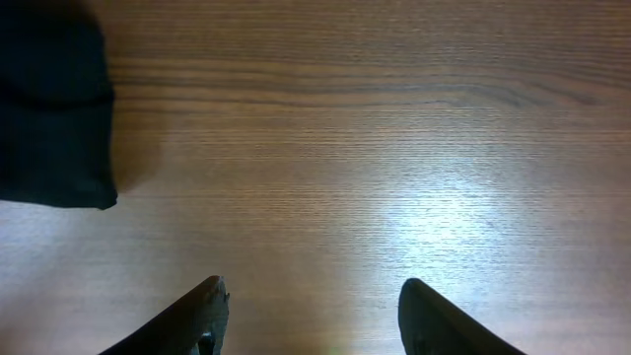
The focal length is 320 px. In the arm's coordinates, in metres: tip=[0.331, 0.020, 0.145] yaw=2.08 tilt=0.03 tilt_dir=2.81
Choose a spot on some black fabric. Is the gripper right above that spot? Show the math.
Black fabric: at (55, 87)
Spot straight below the gripper: (308, 140)
Error right in the image ≈ -0.172 m
Error up in the image ≈ 0.039 m
Image right, in the arm's axes = (cos(yaw), sin(yaw)) = (cos(2.08), sin(2.08)) = (-0.487, 0.873)
Image up, in the arm's axes = (-sin(yaw), cos(yaw)) = (-0.873, -0.487)
Move = error right × image right + error up × image up = -0.172 × (-0.487, 0.873) + 0.039 × (-0.873, -0.487) = (0.050, -0.169) m
New position = tip + move = (0.331, 0.020) + (0.050, -0.169) = (0.381, -0.149) m
Distance to move = √(0.050² + (-0.169)²) = 0.176 m
Lined up (within 0.02 m)? 0.176 ≥ 0.02, so no
